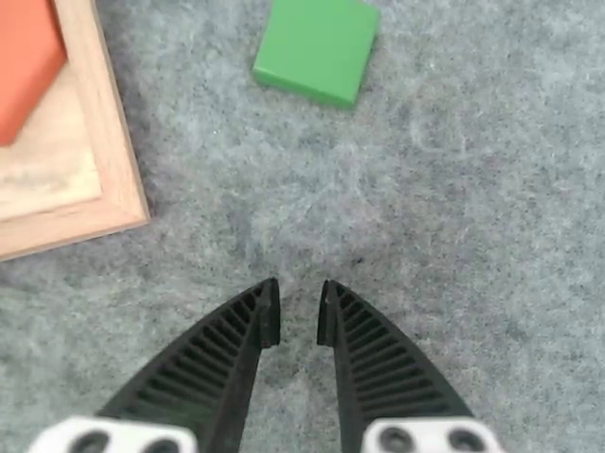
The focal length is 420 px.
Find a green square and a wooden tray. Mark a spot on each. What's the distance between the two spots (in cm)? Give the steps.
Green square: pixel (316, 46), depth ≈ 14.3 cm
Wooden tray: pixel (70, 181), depth ≈ 13.4 cm
Offset across the image ≈ 9.0 cm
Depth offset = 14.3 − 13.4 = 0.9 cm
Straight-line distance = √(offset across the image² + depth offset²) = √(9.0² + 0.9²) = 9.0 cm
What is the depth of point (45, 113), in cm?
13.5
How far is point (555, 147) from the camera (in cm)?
16.6
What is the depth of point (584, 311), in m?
0.16
